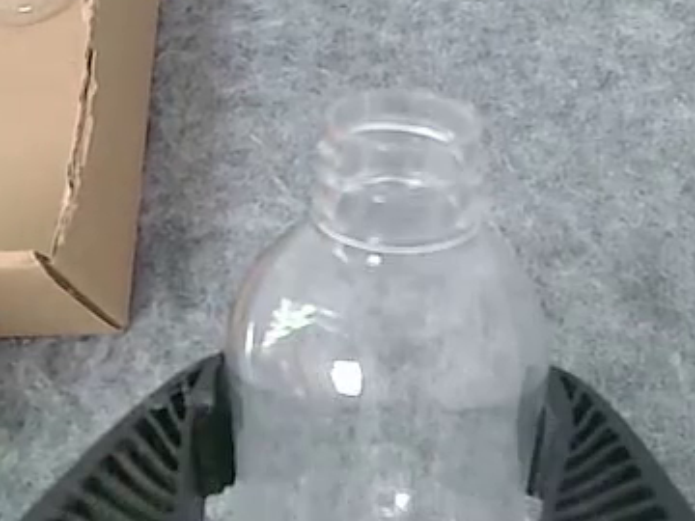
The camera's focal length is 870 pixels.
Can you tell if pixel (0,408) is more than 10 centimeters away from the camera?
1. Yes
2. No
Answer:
1. Yes
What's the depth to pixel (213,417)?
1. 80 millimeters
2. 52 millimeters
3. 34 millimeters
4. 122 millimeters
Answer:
4. 122 millimeters
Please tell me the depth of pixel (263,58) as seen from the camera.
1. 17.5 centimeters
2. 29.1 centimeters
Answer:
2. 29.1 centimeters
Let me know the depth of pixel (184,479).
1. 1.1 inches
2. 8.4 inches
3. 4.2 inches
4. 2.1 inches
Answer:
3. 4.2 inches
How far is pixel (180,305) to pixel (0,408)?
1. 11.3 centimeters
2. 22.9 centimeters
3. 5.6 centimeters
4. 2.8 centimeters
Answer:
3. 5.6 centimeters
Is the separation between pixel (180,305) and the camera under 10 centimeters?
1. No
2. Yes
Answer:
1. No
